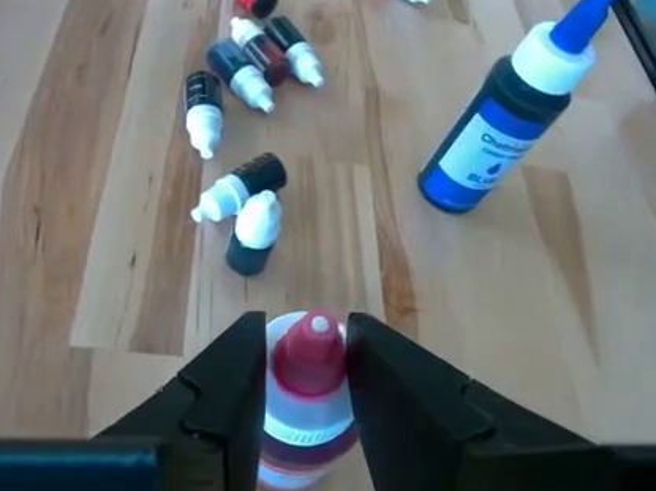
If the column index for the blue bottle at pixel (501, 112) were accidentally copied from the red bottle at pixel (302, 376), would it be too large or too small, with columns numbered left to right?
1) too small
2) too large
1
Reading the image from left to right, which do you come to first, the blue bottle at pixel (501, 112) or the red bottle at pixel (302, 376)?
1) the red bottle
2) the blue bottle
1
